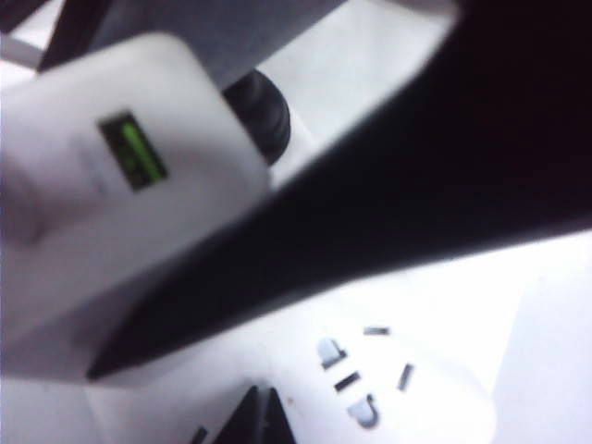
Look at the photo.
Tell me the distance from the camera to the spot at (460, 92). about 3.5 centimeters
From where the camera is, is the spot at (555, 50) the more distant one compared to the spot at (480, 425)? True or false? false
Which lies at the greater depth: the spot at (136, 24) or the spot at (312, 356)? the spot at (312, 356)
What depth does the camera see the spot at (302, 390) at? about 13.1 centimeters
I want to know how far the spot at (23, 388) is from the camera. about 12.5 centimeters
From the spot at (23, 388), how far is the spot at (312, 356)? about 8.7 centimeters
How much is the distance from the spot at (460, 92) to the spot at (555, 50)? about 0.7 centimeters
